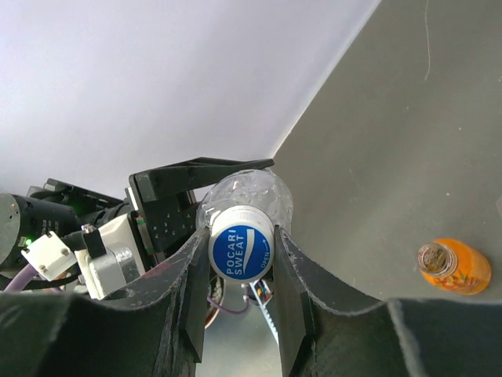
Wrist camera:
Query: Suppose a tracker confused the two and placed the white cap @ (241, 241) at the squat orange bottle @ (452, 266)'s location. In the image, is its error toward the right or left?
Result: right
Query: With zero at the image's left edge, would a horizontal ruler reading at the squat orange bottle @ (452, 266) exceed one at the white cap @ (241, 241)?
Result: yes
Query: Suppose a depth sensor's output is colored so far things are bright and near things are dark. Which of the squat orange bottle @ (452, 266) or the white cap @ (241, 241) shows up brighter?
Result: the squat orange bottle
